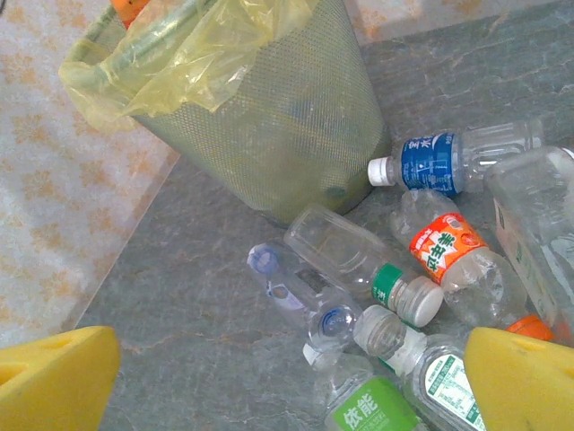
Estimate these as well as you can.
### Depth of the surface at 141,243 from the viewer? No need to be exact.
0.63 m

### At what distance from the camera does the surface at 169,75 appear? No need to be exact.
0.23 m

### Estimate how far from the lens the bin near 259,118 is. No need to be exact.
0.29 m

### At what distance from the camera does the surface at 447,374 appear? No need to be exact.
0.23 m

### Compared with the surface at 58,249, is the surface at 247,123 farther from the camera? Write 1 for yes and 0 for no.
0

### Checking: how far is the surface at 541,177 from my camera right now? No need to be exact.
0.24 m

